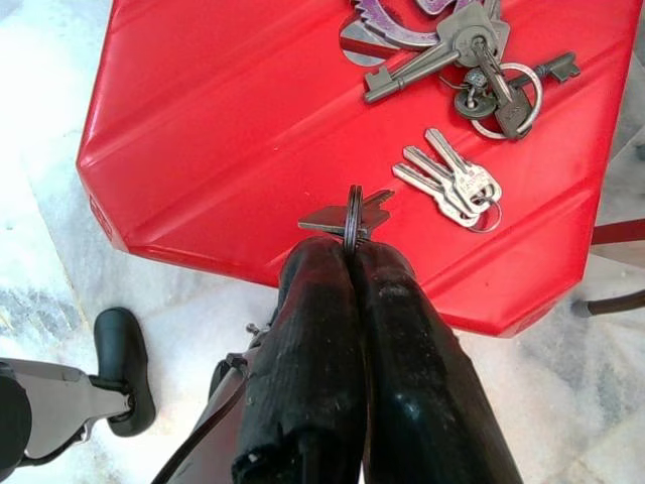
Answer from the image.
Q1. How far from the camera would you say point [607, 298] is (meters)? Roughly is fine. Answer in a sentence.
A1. Looking through the camera, point [607, 298] is about 0.64 meters away.

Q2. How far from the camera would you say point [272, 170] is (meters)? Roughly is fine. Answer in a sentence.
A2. Looking through the camera, point [272, 170] is about 0.20 meters away.

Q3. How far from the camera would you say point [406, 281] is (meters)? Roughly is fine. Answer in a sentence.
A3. Looking through the camera, point [406, 281] is about 0.07 meters away.

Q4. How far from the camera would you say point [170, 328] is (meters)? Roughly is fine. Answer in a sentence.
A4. Looking through the camera, point [170, 328] is about 0.63 meters away.

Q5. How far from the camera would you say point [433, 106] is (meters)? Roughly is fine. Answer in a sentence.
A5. Looking through the camera, point [433, 106] is about 0.19 meters away.

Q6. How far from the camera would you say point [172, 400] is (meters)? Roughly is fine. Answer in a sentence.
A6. Looking through the camera, point [172, 400] is about 0.63 meters away.

